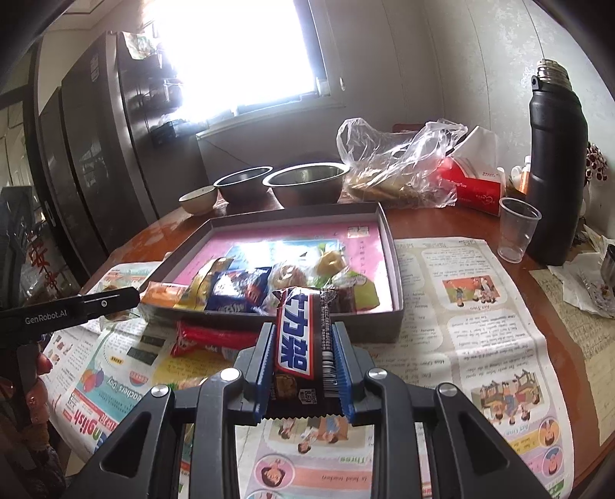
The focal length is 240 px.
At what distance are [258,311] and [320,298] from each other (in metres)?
0.10

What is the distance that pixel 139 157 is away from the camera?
0.77 meters

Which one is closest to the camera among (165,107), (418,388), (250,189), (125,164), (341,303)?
(418,388)

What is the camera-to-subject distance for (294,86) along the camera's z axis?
1.10 m

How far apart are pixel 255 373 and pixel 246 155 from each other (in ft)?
4.75

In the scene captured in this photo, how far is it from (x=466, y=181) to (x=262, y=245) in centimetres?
39.1

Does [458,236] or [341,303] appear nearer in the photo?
[341,303]

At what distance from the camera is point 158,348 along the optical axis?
216 millimetres

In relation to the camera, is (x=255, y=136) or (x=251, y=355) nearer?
(x=251, y=355)

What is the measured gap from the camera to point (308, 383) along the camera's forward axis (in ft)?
0.30

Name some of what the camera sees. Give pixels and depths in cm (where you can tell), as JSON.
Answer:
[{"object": "crumpled clear plastic bag", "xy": [400, 161]}, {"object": "long red packet", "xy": [215, 338], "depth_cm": 18.8}, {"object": "red tissue box", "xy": [473, 184], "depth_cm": 33.7}, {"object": "clear plastic cup", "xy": [517, 230]}, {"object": "tall black flask", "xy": [557, 154]}, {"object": "chocolate bar", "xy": [300, 338], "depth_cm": 10.7}]

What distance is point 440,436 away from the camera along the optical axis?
4.9 cm

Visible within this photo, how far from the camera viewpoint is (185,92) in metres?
0.84

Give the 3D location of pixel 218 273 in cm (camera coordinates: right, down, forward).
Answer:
(-9.9, 0.6, 25.9)

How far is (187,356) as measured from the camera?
0.670 ft

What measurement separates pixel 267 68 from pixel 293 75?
0.17m

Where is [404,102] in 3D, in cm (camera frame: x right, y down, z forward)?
(57.0, -95.2, 101.4)

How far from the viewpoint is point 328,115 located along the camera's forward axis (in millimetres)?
1124
